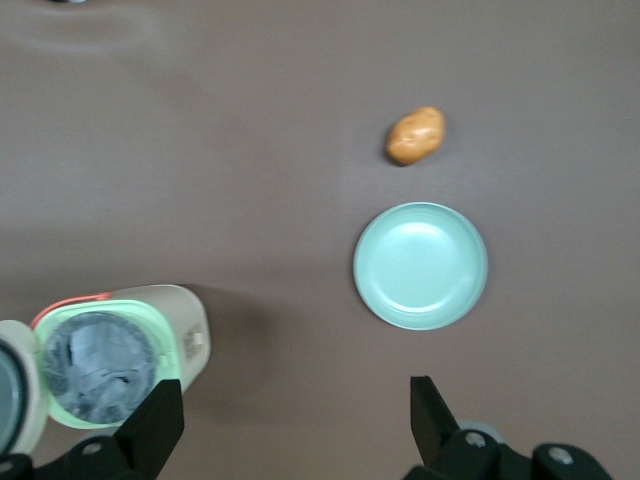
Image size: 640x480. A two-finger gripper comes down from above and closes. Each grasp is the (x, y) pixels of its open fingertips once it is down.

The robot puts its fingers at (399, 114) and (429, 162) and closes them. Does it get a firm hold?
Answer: Yes

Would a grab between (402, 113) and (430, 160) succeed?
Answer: Yes

